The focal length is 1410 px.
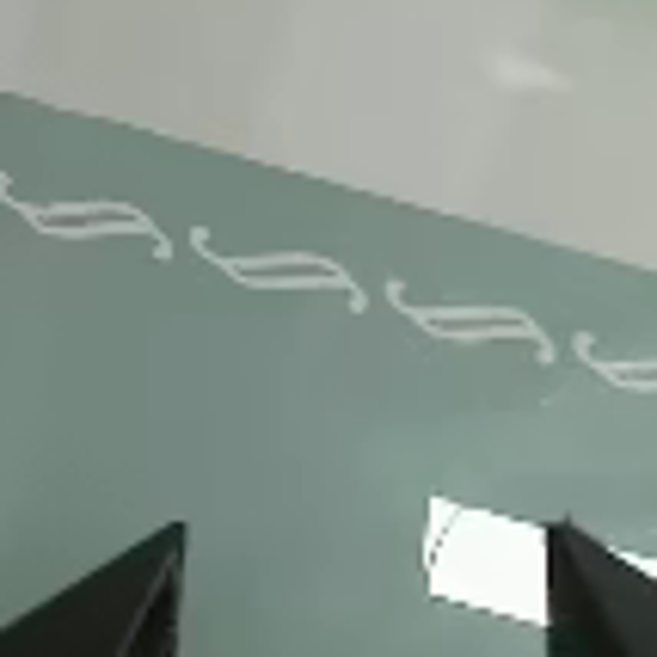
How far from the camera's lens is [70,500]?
0.283 metres

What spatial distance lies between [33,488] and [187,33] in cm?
9.9

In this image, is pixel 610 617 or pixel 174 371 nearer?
pixel 610 617

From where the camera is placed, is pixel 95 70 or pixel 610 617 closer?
pixel 610 617

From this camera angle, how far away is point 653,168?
246mm

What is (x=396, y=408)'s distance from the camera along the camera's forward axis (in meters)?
0.273

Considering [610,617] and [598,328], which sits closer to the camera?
[610,617]

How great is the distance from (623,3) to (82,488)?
0.140 metres

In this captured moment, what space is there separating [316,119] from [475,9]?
0.034m

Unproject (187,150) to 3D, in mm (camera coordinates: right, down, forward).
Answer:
(-25, -32, 249)

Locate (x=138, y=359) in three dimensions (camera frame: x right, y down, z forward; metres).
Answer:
(-0.036, 0.006, 0.268)

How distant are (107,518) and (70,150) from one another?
7.8cm

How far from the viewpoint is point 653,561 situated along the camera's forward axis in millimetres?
285

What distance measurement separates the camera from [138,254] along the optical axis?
0.260 m

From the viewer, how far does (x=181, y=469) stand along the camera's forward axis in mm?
283

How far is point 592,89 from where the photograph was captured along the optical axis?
9.43 inches

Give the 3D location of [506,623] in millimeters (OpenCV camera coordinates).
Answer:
(37, 62, 296)

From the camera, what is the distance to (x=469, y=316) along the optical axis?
262 mm

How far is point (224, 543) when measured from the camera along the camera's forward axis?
0.960ft

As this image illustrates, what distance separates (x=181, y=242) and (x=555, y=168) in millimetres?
69

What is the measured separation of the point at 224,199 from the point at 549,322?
0.065 metres
